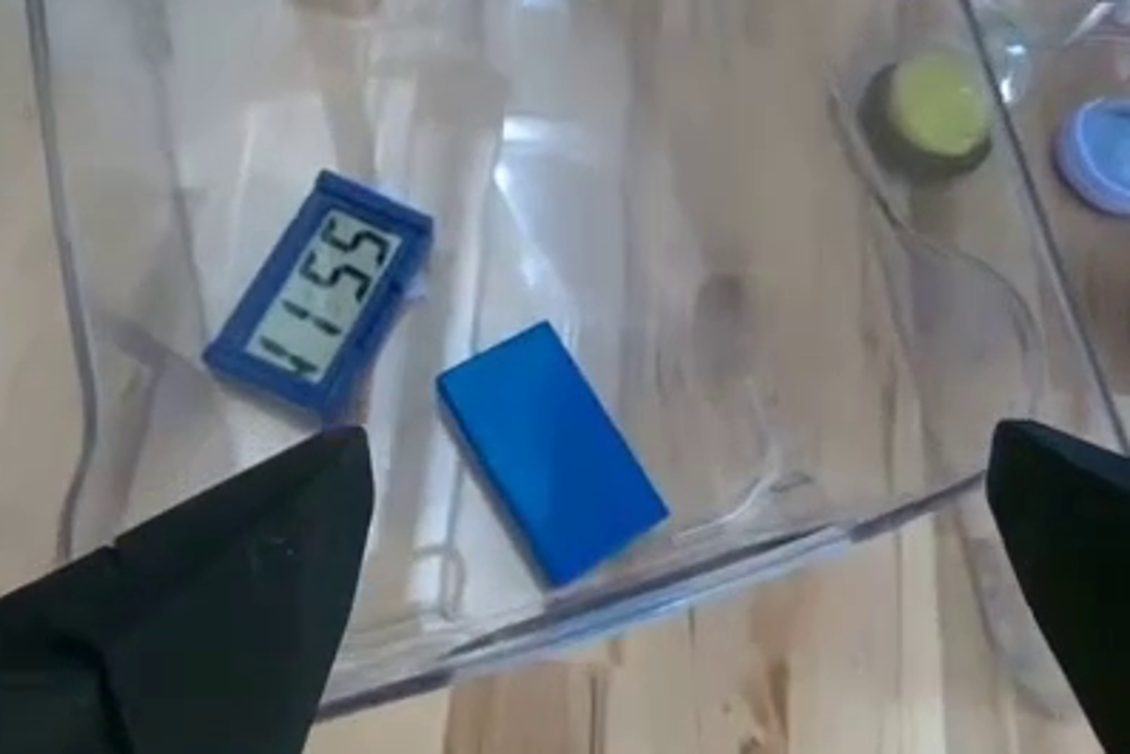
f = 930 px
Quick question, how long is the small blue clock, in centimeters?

That's around 6.4 cm.

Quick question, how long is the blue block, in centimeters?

That's around 6.1 cm.

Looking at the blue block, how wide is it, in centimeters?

About 3.6 cm.

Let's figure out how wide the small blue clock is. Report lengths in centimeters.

Probably around 3.7 cm.

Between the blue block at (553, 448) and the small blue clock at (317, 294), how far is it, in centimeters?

Best guess: 7.4 cm.

